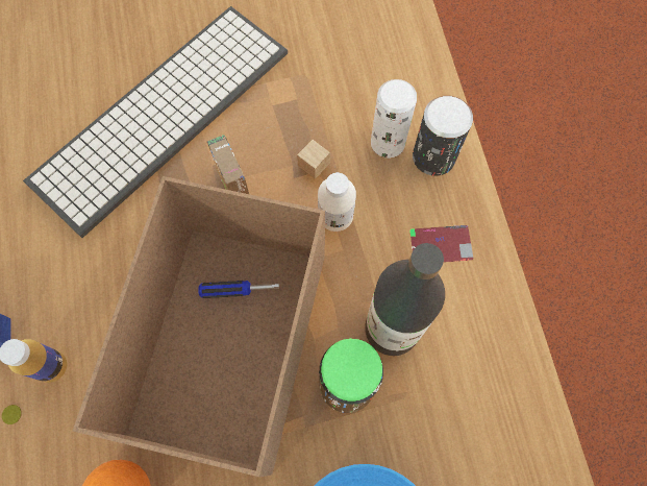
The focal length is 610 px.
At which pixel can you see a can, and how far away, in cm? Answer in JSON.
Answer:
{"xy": [442, 135], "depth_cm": 81.5}

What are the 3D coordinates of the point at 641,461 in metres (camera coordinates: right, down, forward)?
(0.723, 0.496, 1.392)

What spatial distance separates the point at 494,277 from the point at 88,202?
0.596 meters

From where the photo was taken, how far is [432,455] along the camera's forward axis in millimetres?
790

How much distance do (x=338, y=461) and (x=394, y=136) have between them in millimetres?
447

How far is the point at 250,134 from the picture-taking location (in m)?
0.950

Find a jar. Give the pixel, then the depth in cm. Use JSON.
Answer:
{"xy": [350, 374], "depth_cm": 68.3}

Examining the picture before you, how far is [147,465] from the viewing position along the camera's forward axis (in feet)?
2.579

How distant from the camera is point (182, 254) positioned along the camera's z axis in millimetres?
869

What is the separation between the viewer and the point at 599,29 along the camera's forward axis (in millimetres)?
1803

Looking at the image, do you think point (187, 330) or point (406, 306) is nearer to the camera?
point (406, 306)

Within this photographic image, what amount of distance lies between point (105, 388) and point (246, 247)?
0.282 m

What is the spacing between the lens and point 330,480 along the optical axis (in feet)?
2.442

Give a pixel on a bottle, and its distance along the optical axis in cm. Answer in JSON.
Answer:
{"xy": [337, 201], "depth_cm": 81.5}

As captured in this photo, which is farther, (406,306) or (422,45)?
(422,45)

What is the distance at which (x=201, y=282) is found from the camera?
86.5cm

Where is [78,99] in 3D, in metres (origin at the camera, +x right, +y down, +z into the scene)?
(-0.387, -0.227, 0.973)

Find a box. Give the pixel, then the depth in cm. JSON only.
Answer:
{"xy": [227, 165], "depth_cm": 83.0}

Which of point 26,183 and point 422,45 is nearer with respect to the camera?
point 26,183

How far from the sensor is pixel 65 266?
878 mm

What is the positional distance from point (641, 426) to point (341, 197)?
105.4 centimetres
